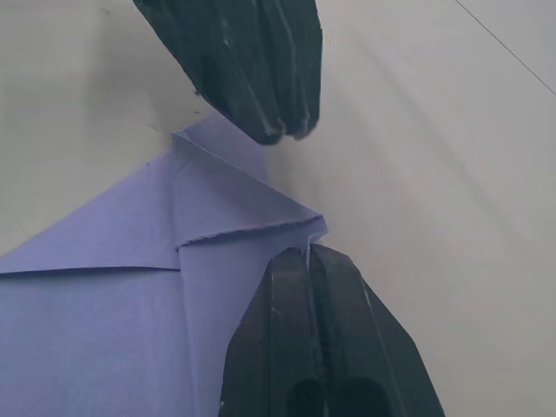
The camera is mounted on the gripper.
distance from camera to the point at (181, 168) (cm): 11.9
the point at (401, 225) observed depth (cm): 14.3
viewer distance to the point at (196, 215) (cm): 10.9
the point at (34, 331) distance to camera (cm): 8.5
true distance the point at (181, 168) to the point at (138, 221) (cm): 2.3
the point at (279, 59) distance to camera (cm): 7.7
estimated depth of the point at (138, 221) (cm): 10.5
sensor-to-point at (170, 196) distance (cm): 11.2
